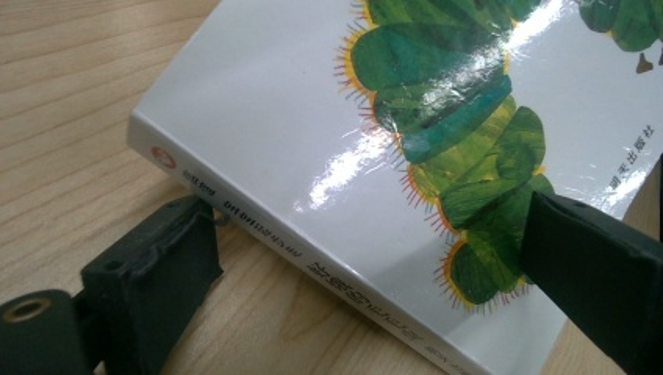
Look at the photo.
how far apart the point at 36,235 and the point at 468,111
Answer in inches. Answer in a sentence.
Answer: As the crow flies, the point at 36,235 to the point at 468,111 is 4.7 inches.
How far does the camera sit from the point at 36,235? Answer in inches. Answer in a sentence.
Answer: Judging by eye, the point at 36,235 is 3.4 inches from the camera.
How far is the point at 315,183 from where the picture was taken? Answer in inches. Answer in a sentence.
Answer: The distance between the lens and the point at 315,183 is 3.1 inches.
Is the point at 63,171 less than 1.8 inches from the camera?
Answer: No.
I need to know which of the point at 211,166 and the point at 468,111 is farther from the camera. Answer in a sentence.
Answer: In this photo, of the point at 211,166 and the point at 468,111, the more distant one is the point at 468,111.
